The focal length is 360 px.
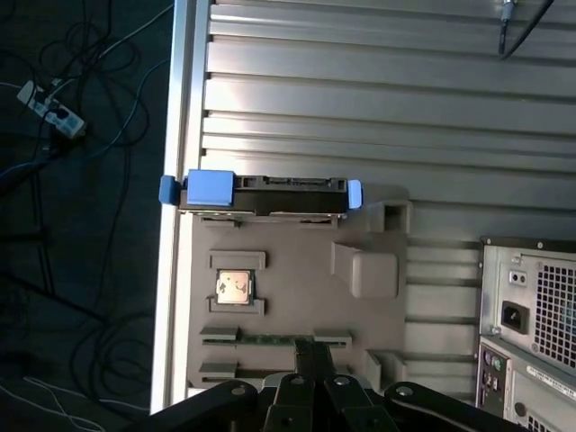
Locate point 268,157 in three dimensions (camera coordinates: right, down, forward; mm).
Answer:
(-20, -66, 369)

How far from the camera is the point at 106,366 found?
119.2 cm

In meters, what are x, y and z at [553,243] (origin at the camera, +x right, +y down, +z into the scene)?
(0.204, 0.017, 0.270)

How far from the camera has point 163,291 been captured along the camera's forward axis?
0.364 m

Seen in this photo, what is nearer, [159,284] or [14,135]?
[159,284]

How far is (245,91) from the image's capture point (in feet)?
1.209

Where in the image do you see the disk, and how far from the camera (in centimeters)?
[269, 190], 21.3 centimeters

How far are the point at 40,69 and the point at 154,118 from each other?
0.409 metres

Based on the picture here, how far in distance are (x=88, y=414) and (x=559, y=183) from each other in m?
1.449

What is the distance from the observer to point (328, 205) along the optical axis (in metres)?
0.212

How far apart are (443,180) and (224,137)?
233mm

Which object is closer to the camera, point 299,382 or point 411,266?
point 299,382

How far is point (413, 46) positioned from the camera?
14.65 inches

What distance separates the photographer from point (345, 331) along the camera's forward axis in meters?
0.359

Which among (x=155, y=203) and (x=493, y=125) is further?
(x=155, y=203)

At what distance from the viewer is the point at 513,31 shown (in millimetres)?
376

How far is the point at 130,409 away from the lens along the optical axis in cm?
120.0

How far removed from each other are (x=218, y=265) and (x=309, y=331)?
0.114 metres
